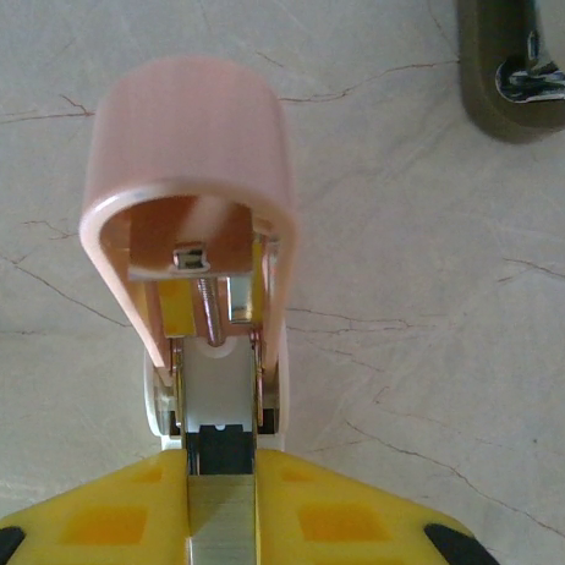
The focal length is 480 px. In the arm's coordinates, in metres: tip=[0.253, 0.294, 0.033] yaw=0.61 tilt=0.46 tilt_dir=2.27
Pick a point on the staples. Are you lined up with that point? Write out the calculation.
Staples: at (221, 538)
Spot straight below the gripper: (219, 476)
Gap right in the picture ≈ 0.000 m
Gap up in the picture ≈ -0.014 m
Picture right, in the arm's axes = (cos(yaw), sin(yaw)) = (cos(0.61), sin(0.61)) = (0.820, 0.573)
Picture up, in the arm's axes = (-sin(yaw), cos(yaw)) = (-0.573, 0.820)
Move = gap right × picture right + gap up × picture up = 0.000 × (0.820, 0.573) + (-0.014) × (-0.573, 0.820) = (0.008, -0.011) m
Goal = tip + move = (0.253, 0.294) + (0.008, -0.011) = (0.261, 0.283) m
Length of the move = √(0.008² + (-0.011)²) = 0.014 m
Lined up (within 0.02 m)? 0.014 < 0.02, so yes
